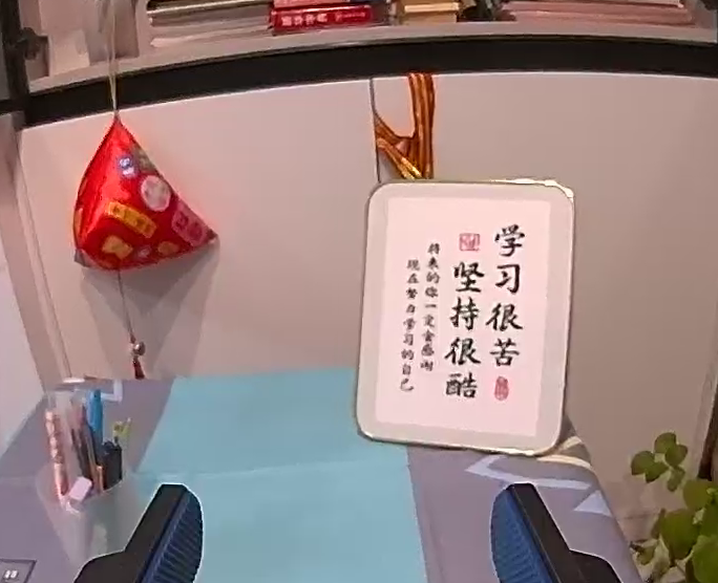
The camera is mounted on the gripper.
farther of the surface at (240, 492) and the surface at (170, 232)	The surface at (170, 232)
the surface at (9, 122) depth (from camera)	83 cm
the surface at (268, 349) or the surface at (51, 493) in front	The surface at (51, 493)
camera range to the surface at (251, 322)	93 cm
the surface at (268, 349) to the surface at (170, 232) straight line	24 cm
